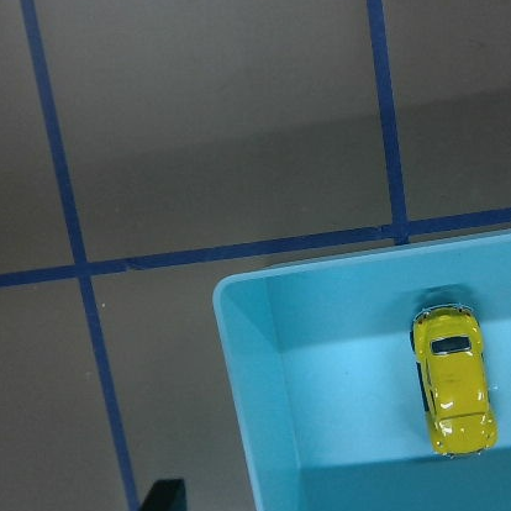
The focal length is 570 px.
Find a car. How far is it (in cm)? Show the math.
Location: (444, 331)
Edges: (440, 305), (468, 453)
Span in the image = sqrt((468 - 440)**2 + (453 - 305)**2) = 151 px
Actual span ~ 10.8 cm
Depth = focal length * actual span / span in the image = 570 * 10.8 / 151 = 40.8 cm
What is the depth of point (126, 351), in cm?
44.4
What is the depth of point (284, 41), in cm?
39.4
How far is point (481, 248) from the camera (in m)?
0.40
